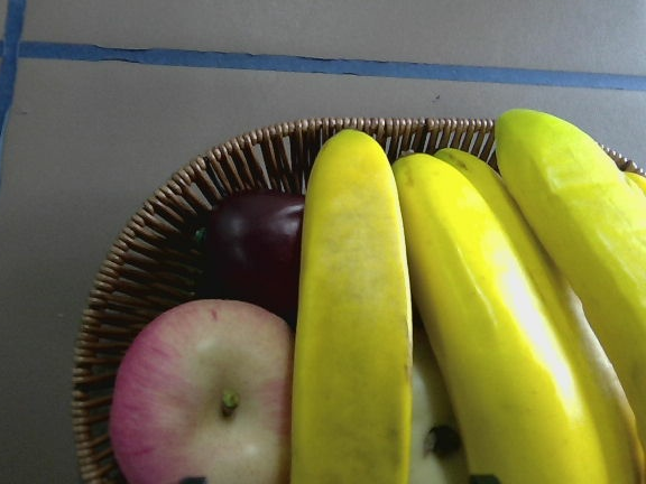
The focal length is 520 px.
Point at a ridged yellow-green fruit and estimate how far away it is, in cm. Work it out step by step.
Pixel: (352, 338)
Edges: (299, 306), (409, 308)
Span in the image = sqrt((409 - 299)**2 + (308 - 306)**2) = 110 px
True span ~ 3.7 cm
Distance = focal length * true span / span in the image = 520 * 3.7 / 110 = 17.5 cm
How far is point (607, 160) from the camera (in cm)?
20.1
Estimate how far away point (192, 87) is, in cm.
29.2
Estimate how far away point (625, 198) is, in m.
0.188
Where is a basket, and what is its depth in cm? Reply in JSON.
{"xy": [150, 270], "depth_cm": 23.9}
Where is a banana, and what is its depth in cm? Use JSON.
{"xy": [582, 208], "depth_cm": 18.8}
